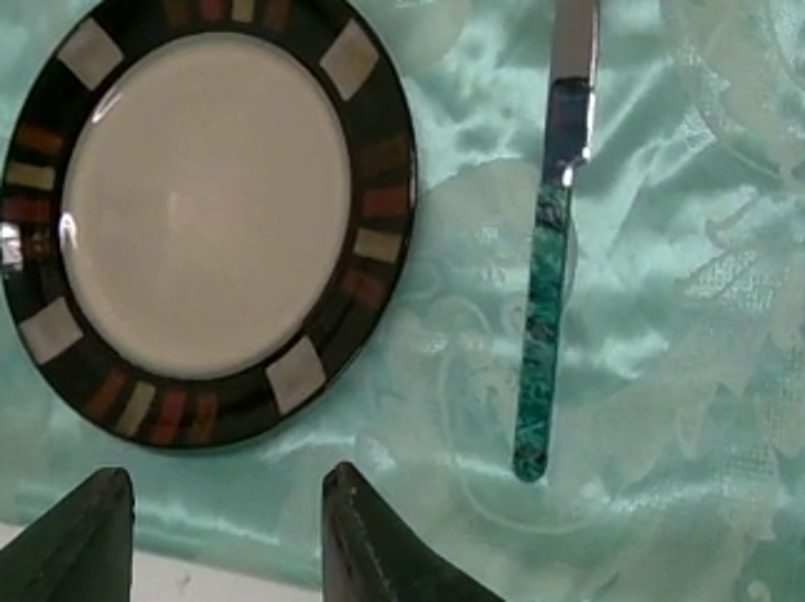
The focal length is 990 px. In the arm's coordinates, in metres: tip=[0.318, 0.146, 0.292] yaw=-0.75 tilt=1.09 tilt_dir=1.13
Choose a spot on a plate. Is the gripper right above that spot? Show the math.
Plate: at (208, 191)
Spot straight below the gripper: (598, 478)
Error right in the image ≈ -0.164 m
Error up in the image ≈ 0.135 m
Image right, in the arm's axes = (cos(yaw), sin(yaw)) = (cos(-0.75), sin(-0.75)) = (0.732, -0.682)
Image up, in the arm's axes = (-sin(yaw), cos(yaw)) = (0.682, 0.732)
Move = error right × image right + error up × image up = -0.164 × (0.732, -0.682) + 0.135 × (0.682, 0.732) = (-0.028, 0.211) m
New position = tip + move = (0.318, 0.146) + (-0.028, 0.211) = (0.290, 0.357) m
Length of the move = √((-0.028)² + 0.211²) = 0.213 m
Lined up (within 0.02 m)? 0.213 ≥ 0.02, so no
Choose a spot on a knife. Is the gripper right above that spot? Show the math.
Knife: at (573, 53)
Spot straight below the gripper: (598, 478)
Error right in the image ≈ 0.002 m
Error up in the image ≈ 0.163 m
Image right, in the arm's axes = (cos(yaw), sin(yaw)) = (cos(-0.75), sin(-0.75)) = (0.732, -0.682)
Image up, in the arm's axes = (-sin(yaw), cos(yaw)) = (0.682, 0.732)
Move = error right × image right + error up × image up = 0.002 × (0.732, -0.682) + 0.163 × (0.682, 0.732) = (0.113, 0.118) m
New position = tip + move = (0.318, 0.146) + (0.113, 0.118) = (0.431, 0.264) m
Length of the move = √(0.113² + 0.118²) = 0.163 m
Lined up (within 0.02 m)? 0.163 ≥ 0.02, so no
